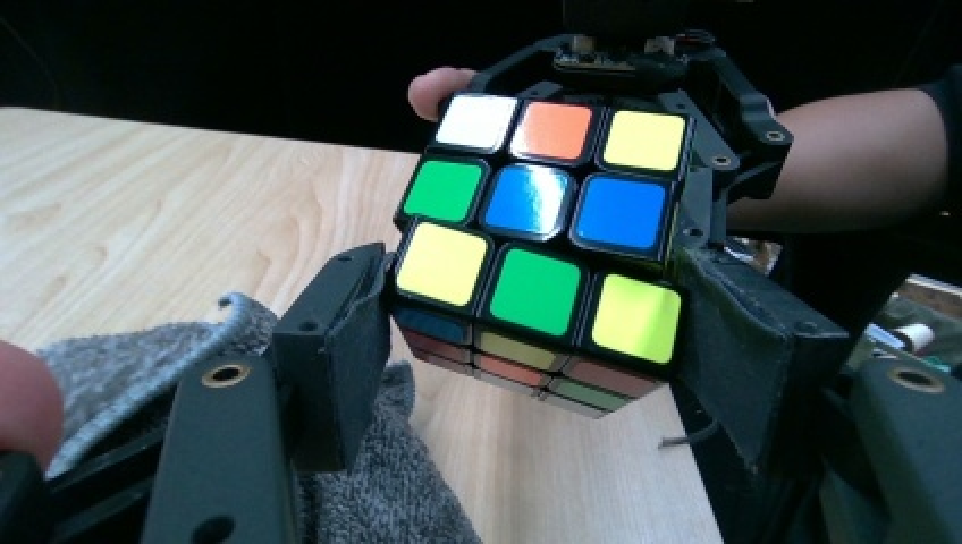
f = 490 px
Input: How wide do my fingers need to spread to hold the cube seen at (x=541, y=227)? Roughly is fine.
Output: approximately 5 cm
Input: I'd like the distance from the camera to the cube seen at (x=541, y=227). Roughly is fine.
Output: approximately 11 cm
